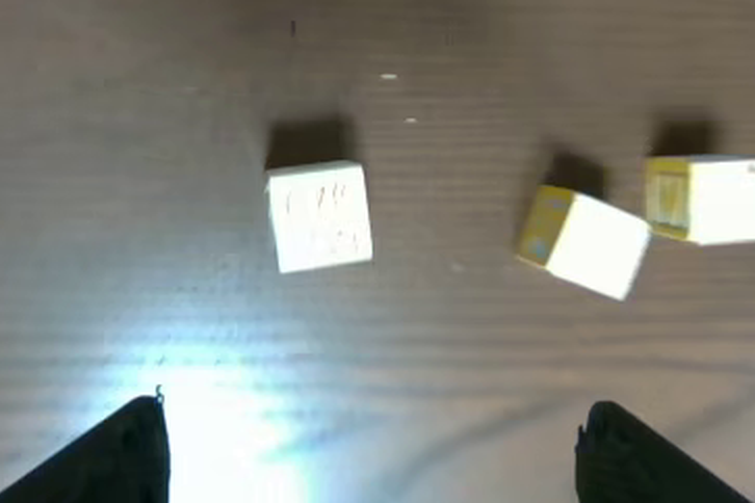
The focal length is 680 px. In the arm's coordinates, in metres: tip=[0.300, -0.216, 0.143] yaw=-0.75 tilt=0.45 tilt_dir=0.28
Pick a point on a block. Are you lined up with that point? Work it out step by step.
Block: pixel (585, 237)
Spot straight below the gripper: (269, 260)
Offset right in the picture ≈ 0.105 m
Offset up in the picture ≈ 0.010 m
Picture right, in the arm's axes = (cos(yaw), sin(yaw)) = (cos(-0.75), sin(-0.75)) = (0.732, -0.682)
Picture up, in the arm's axes = (-sin(yaw), cos(yaw)) = (0.682, 0.732)
Move = offset right × picture right + offset up × picture up = 0.105 × (0.732, -0.682) + 0.010 × (0.682, 0.732) = (0.084, -0.064) m
Target = tip + move = (0.300, -0.216) + (0.084, -0.064) = (0.384, -0.280) m
Length of the move = √(0.084² + (-0.064)²) = 0.106 m
Lined up (within 0.02 m)? 0.106 ≥ 0.02, so no
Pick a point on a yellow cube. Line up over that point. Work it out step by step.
Yellow cube: pixel (710, 192)
Spot straight below the gripper: (269, 260)
Offset right in the picture ≈ 0.154 m
Offset up in the picture ≈ 0.026 m
Picture right, in the arm's axes = (cos(yaw), sin(yaw)) = (cos(-0.75), sin(-0.75)) = (0.732, -0.682)
Picture up, in the arm's axes = (-sin(yaw), cos(yaw)) = (0.682, 0.732)
Move = offset right × picture right + offset up × picture up = 0.154 × (0.732, -0.682) + 0.026 × (0.682, 0.732) = (0.130, -0.086) m
Target = tip + move = (0.300, -0.216) + (0.130, -0.086) = (0.430, -0.302) m
Length of the move = √(0.130² + (-0.086)²) = 0.156 m
Lined up before moving (within 0.02 m)? 0.156 ≥ 0.02, so no
